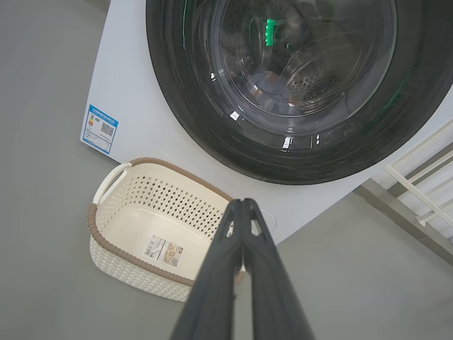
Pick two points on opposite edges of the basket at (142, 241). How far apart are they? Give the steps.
True span: about 22.6 cm
Edges: (124, 282), (176, 167)
Apparent span = sqrt((176 - 124)^2 + (282 - 167)^2) = 126 px
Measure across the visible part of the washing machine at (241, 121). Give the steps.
True span: about 69.1 cm
Edges: (83, 121), (444, 121)
Apparent span = 444 - 83 = 361 px
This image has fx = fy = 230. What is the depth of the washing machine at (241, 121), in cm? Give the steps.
Depth = focal length * true span / apparent span = 230 * 69.1 / 361 = 44.0 cm
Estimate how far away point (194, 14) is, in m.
0.32
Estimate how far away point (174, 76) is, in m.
0.36
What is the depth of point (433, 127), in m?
0.40
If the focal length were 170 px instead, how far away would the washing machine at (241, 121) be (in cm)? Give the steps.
Depth = focal length * true span / apparent span = 170 * 69.1 / 361 = 32.5 cm
